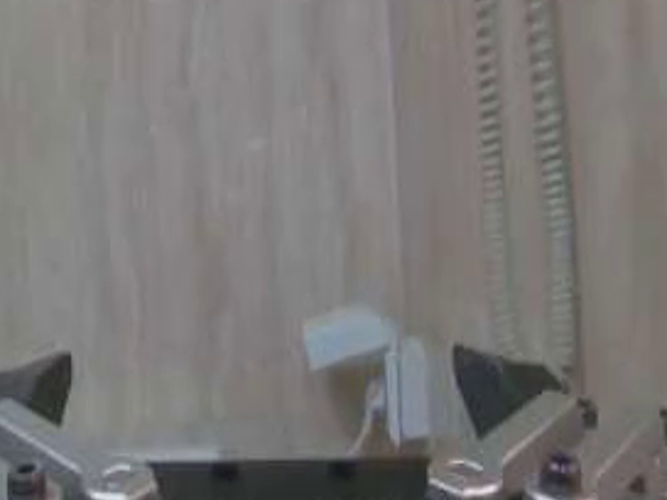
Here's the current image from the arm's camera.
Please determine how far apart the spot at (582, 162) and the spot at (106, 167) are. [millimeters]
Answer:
788 millimeters
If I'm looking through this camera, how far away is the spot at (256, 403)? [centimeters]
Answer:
116.3 centimeters
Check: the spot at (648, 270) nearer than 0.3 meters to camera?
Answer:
nope
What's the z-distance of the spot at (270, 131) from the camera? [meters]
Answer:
1.161 meters
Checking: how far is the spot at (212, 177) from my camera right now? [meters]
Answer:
1.152 meters
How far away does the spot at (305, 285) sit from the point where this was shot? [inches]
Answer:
46.0 inches
